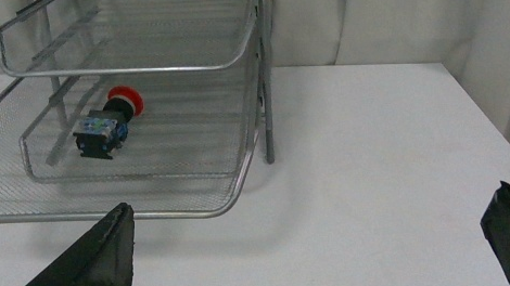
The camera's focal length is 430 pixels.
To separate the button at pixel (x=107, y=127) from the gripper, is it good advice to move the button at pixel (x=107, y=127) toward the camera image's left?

yes

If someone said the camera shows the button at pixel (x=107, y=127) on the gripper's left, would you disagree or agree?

agree

